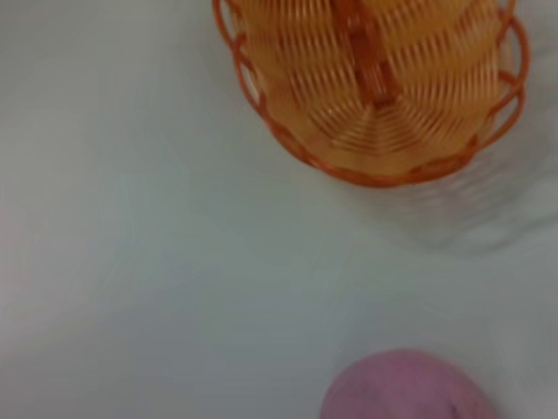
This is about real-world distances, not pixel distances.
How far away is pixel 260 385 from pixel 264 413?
0.037 ft

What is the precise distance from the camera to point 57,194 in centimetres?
30.3

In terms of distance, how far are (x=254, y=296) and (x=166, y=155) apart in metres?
0.085

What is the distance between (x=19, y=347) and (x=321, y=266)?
0.140m

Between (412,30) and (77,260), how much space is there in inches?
7.54

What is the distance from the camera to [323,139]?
0.912 feet

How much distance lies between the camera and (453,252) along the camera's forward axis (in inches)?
10.44

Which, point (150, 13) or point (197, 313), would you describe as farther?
point (150, 13)

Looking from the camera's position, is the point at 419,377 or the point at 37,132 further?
the point at 37,132

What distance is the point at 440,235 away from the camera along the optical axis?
26.9cm

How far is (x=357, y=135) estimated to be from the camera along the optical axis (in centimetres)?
27.9

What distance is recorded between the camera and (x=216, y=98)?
1.018 ft

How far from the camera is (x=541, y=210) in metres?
0.267

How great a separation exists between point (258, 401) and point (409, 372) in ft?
0.209

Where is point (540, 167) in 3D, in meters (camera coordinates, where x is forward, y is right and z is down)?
(0.274, 0.118, -0.019)

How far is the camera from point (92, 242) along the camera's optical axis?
0.954 feet

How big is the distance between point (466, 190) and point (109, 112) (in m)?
0.181

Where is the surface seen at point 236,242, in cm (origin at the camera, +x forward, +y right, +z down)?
(28.1, -1.9, 1.5)

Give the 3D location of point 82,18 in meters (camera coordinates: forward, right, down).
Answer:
(0.340, -0.107, -0.104)

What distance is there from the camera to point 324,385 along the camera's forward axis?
0.829 feet

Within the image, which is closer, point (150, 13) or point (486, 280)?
point (486, 280)
